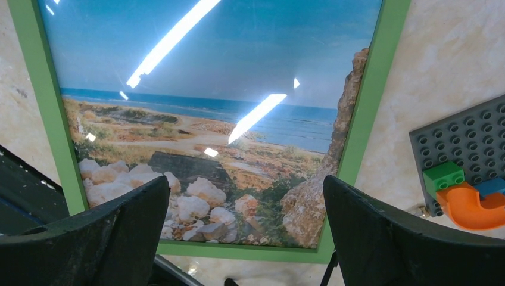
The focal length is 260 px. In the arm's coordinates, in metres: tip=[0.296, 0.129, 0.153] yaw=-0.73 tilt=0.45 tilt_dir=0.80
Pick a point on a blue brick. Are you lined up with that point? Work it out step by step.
Blue brick: pixel (493, 186)
Going straight down, the gripper lands at: (245, 111)
Error right in the image ~ 0.285 m
Error up in the image ~ -0.082 m
Image right, in the arm's axes = (cos(yaw), sin(yaw)) = (cos(-0.73), sin(-0.73)) = (0.745, -0.667)
Image up, in the arm's axes = (-sin(yaw), cos(yaw)) = (0.667, 0.745)
Move = error right * image right + error up * image up = 0.285 * (0.745, -0.667) + (-0.082) * (0.667, 0.745) = (0.158, -0.251) m
Goal = tip + move = (0.296, 0.129) + (0.158, -0.251) = (0.454, -0.122) m
Distance to move = sqrt(0.158**2 + (-0.251)**2) = 0.297 m
Lined up (within 0.02 m)? 0.297 >= 0.02, so no
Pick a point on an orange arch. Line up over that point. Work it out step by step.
Orange arch: pixel (476, 214)
Going straight down, the gripper lands at: (245, 111)
Error right in the image ~ 0.249 m
Error up in the image ~ -0.100 m
Image right, in the arm's axes = (cos(yaw), sin(yaw)) = (cos(-0.73), sin(-0.73)) = (0.745, -0.667)
Image up, in the arm's axes = (-sin(yaw), cos(yaw)) = (0.667, 0.745)
Move = error right * image right + error up * image up = 0.249 * (0.745, -0.667) + (-0.100) * (0.667, 0.745) = (0.119, -0.241) m
Goal = tip + move = (0.296, 0.129) + (0.119, -0.241) = (0.415, -0.112) m
Distance to move = sqrt(0.119**2 + (-0.241)**2) = 0.269 m
Already lined up (within 0.02 m)? 0.269 >= 0.02, so no
